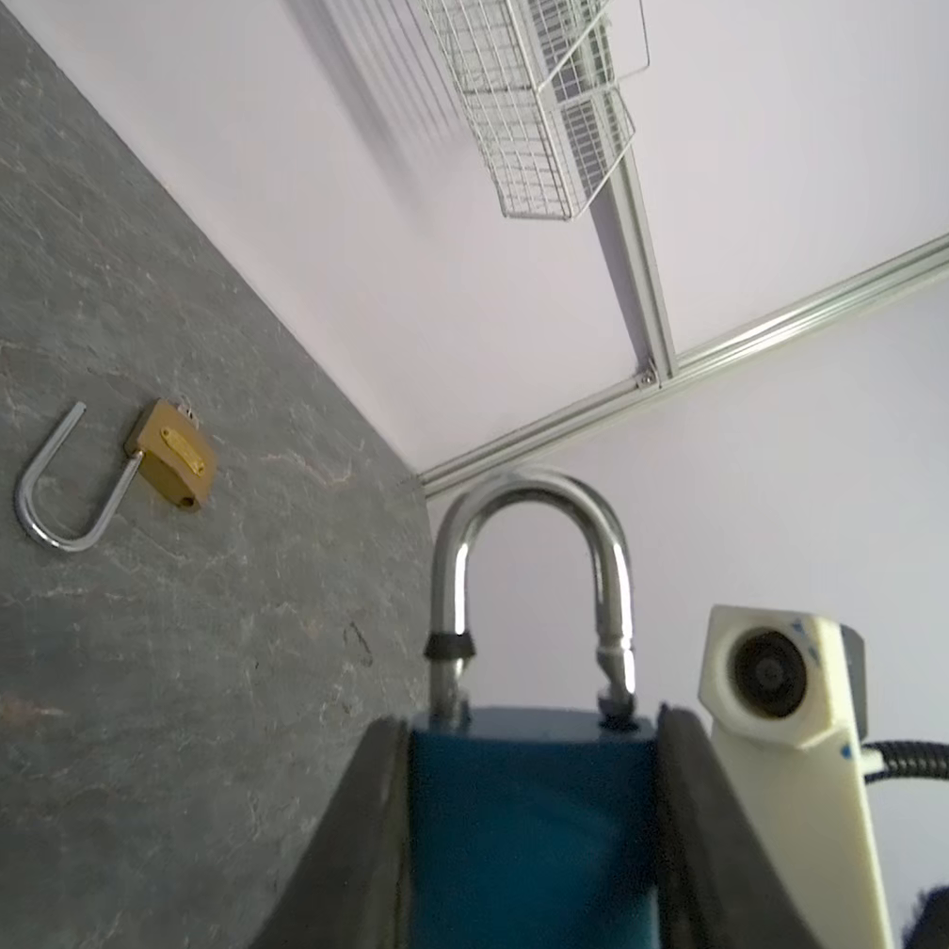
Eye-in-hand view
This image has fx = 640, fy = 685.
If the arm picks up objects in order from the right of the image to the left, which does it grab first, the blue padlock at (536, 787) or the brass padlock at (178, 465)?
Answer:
the blue padlock
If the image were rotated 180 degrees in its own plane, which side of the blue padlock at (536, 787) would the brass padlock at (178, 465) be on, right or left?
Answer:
right
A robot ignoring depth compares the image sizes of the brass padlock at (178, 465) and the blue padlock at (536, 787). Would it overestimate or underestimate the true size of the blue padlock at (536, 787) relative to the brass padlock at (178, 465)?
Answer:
overestimate
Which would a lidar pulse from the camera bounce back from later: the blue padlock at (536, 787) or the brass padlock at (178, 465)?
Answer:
the brass padlock
